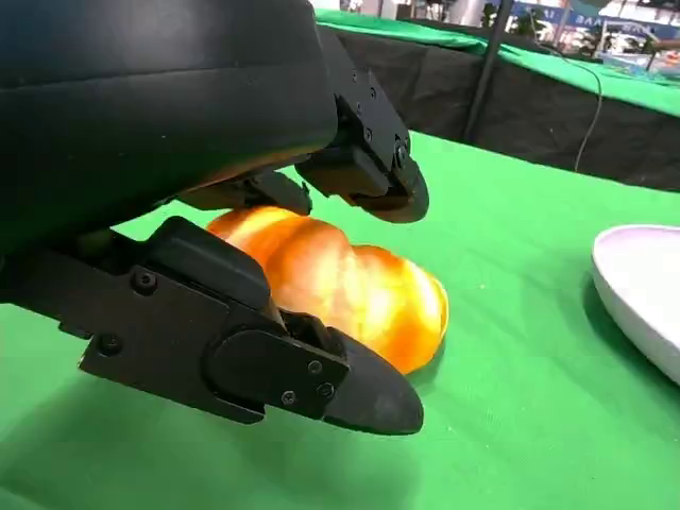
[request] Say which is nearer to the lens: point (x=573, y=318) or point (x=265, y=423). Answer in a sentence.
[reply] The nearer one is point (x=265, y=423).
[request] Can you see the bread? True or false?
[reply] True
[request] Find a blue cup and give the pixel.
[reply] I can't tell, because I don't see any blue cup.
